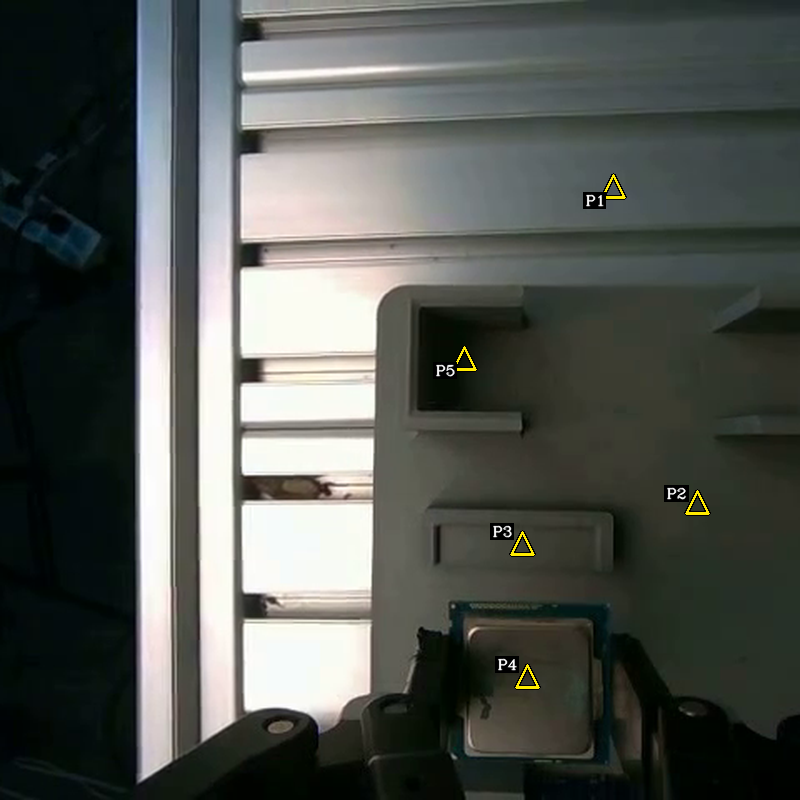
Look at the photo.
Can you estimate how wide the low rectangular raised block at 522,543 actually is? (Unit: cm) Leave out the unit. 1.9
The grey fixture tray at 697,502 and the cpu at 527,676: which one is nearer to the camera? cpu
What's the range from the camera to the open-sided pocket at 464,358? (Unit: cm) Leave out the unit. 21.2
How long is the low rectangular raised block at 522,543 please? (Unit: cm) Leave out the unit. 5.6
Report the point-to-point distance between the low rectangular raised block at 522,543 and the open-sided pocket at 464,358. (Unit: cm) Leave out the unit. 6.1
